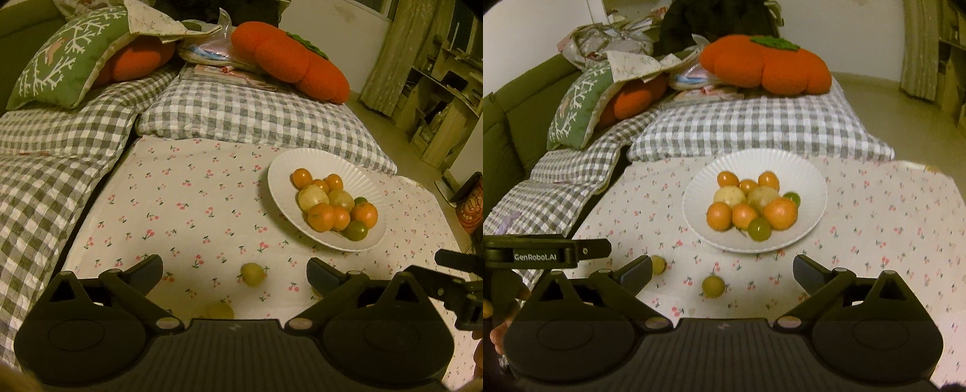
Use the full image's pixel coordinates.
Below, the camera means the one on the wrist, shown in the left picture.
Weighing the plate at column 277, row 181 against the small yellow-green fruit at column 252, row 274 for camera distance, the nearer is the small yellow-green fruit.
Weighing the spot at pixel column 410, row 263 against the spot at pixel column 77, row 269 for camera distance, the nearer is the spot at pixel column 77, row 269.
Weighing the spot at pixel column 394, row 87 against the spot at pixel column 282, row 283 for camera distance, the nearer is the spot at pixel column 282, row 283.
Weighing the spot at pixel column 149, row 176 against the spot at pixel column 397, row 57 for camera distance, the nearer is the spot at pixel column 149, row 176.
distance from the plate at column 277, row 181 to the spot at pixel column 282, row 283 is roughly 14.4 centimetres
In camera coordinates, the spot at pixel column 340, row 188 has a depth of 34.0 centimetres.
